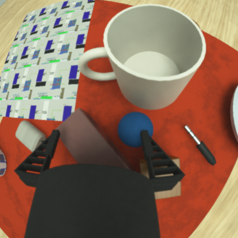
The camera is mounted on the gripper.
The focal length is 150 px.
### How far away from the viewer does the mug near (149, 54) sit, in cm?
Estimated at 19.3 centimetres.

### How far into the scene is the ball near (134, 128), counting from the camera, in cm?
Depth: 14.2 centimetres.

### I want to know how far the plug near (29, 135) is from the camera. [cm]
About 17.7 centimetres from the camera.

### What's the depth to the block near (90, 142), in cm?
14.9 centimetres or so.

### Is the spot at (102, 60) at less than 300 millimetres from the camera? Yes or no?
yes

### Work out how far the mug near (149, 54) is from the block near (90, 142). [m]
It's about 0.146 metres.

